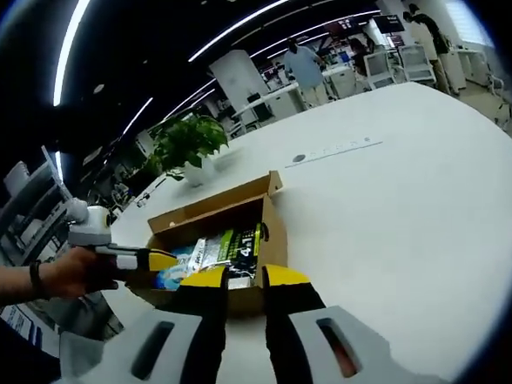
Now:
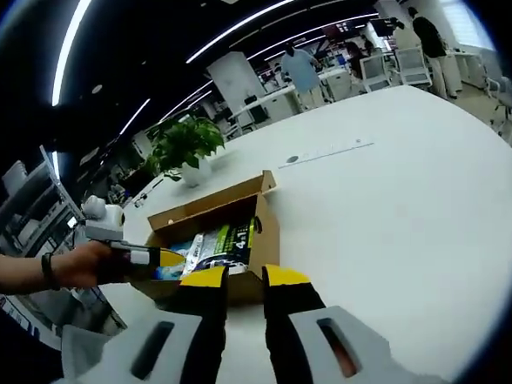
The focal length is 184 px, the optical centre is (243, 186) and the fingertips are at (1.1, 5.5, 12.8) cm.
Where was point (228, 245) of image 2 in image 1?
[232, 252]
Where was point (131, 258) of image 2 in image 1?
[118, 263]
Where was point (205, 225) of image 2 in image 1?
[208, 230]
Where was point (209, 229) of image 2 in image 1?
[211, 234]
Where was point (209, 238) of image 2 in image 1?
[212, 243]
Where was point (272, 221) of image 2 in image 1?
[279, 225]
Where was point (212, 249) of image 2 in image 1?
[215, 256]
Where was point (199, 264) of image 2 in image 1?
[202, 270]
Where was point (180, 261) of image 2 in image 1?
[174, 263]
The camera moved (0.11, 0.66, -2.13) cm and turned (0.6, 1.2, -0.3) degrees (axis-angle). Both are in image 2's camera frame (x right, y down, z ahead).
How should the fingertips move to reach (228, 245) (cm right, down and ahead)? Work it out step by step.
Same point in image 1: (232, 252)
Lens distortion: small
Corrected for the turn = (232, 252) rotated by (-0.6, -1.2, 0.3) degrees = (228, 254)
Shift in y = 254 - 245 = 9 px, too small to triangulate
Depth by eye ≈ 30.0 cm
Right of the camera ≈ -2.6 cm
Down from the camera ≈ 10.0 cm
Offset = (right, down, depth) - fingertips = (-2.6, 10.0, 30.0) - (1.1, 5.5, 12.8) = (-3.7, 4.5, 17.2) cm
Would closing now pinch that exact spot? no
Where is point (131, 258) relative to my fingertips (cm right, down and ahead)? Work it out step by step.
Same point in image 1: (118, 263)
Lens distortion: too large to triangulate
Depth by eye ≈ 24.4 cm
Right of the camera ≈ -18.3 cm
Down from the camera ≈ 11.7 cm
Offset = (right, down, depth) - fingertips = (-18.3, 11.7, 24.4) - (1.1, 5.5, 12.8) = (-19.4, 6.2, 11.6) cm
Would closing now pinch that exact spot? no
